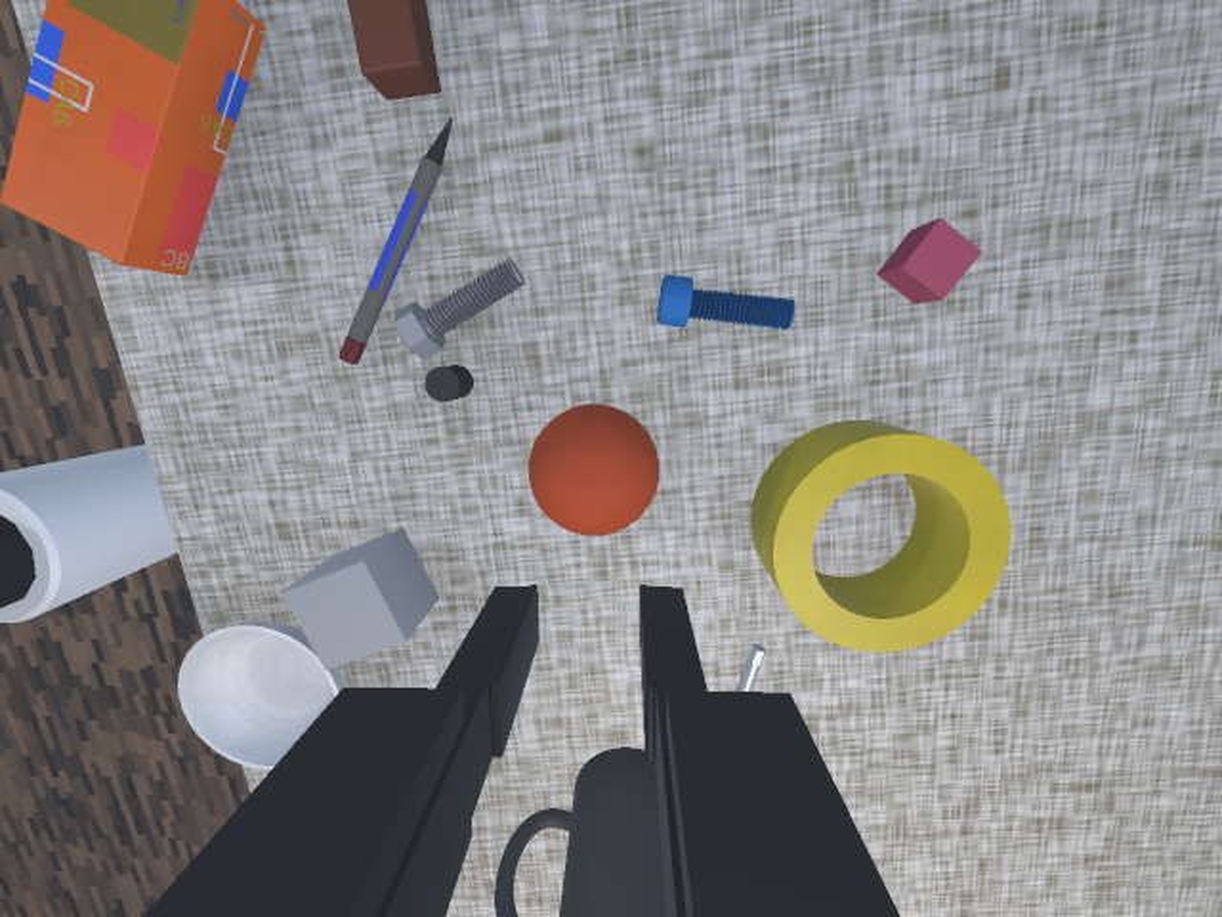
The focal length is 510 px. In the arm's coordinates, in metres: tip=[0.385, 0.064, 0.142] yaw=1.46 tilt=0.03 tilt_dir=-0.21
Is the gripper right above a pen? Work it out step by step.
Pen: at (396, 249)
Spot straight below the gripper: (606, 498)
Gap right in the picture ≈ -0.111 m
Gap up in the picture ≈ 0.118 m
Picture right, in the arm's axes = (cos(yaw), sin(yaw)) = (cos(1.46), sin(1.46)) = (0.111, 0.994)
Picture up, in the arm's axes = (-sin(yaw), cos(yaw)) = (-0.994, 0.111)
Move = gap right × picture right + gap up × picture up = -0.111 × (0.111, 0.994) + 0.118 × (-0.994, 0.111) = (-0.130, -0.097) m
Goal = tip + move = (0.385, 0.064) + (-0.130, -0.097) = (0.255, -0.033) m
Distance to move = √((-0.130)² + (-0.097)²) = 0.162 m
Lined up (within 0.02 m)? 0.162 ≥ 0.02, so no
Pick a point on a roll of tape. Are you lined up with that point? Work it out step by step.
Roll of tape: at (921, 572)
Spot straight below the gripper: (606, 498)
Gap right in the picture ≈ 0.168 m
Gap up in the picture ≈ -0.054 m
Picture right, in the arm's axes = (cos(yaw), sin(yaw)) = (cos(1.46), sin(1.46)) = (0.111, 0.994)
Picture up, in the arm's axes = (-sin(yaw), cos(yaw)) = (-0.994, 0.111)
Move = gap right × picture right + gap up × picture up = 0.168 × (0.111, 0.994) + (-0.054) × (-0.994, 0.111) = (0.072, 0.161) m
Goal = tip + move = (0.385, 0.064) + (0.072, 0.161) = (0.457, 0.225) m
Distance to move = √(0.072² + 0.161²) = 0.176 m
Lined up (within 0.02 m)? 0.176 ≥ 0.02, so no
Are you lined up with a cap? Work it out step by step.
Cap: at (447, 383)
Spot straight below the gripper: (606, 498)
Gap right in the picture ≈ -0.084 m
Gap up in the picture ≈ 0.050 m
Picture right, in the arm's axes = (cos(yaw), sin(yaw)) = (cos(1.46), sin(1.46)) = (0.111, 0.994)
Picture up, in the arm's axes = (-sin(yaw), cos(yaw)) = (-0.994, 0.111)
Move = gap right × picture right + gap up × picture up = -0.084 × (0.111, 0.994) + 0.050 × (-0.994, 0.111) = (-0.059, -0.078) m
Goal = tip + move = (0.385, 0.064) + (-0.059, -0.078) = (0.326, -0.014) m
Distance to move = √((-0.059)² + (-0.078)²) = 0.098 m
Lined up (within 0.02 m)? 0.098 ≥ 0.02, so no
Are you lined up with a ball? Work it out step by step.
Ball: at (594, 470)
Spot straight below the gripper: (606, 498)
Gap right in the picture ≈ -0.006 m
Gap up in the picture ≈ 0.013 m
Picture right, in the arm's axes = (cos(yaw), sin(yaw)) = (cos(1.46), sin(1.46)) = (0.111, 0.994)
Picture up, in the arm's axes = (-sin(yaw), cos(yaw)) = (-0.994, 0.111)
Move = gap right × picture right + gap up × picture up = -0.006 × (0.111, 0.994) + 0.013 × (-0.994, 0.111) = (-0.014, -0.005) m
Goal = tip + move = (0.385, 0.064) + (-0.014, -0.005) = (0.371, 0.059) m
Distance to move = √((-0.014)² + (-0.005)²) = 0.015 m
Lined up (within 0.02 m)? 0.015 < 0.02, so yes
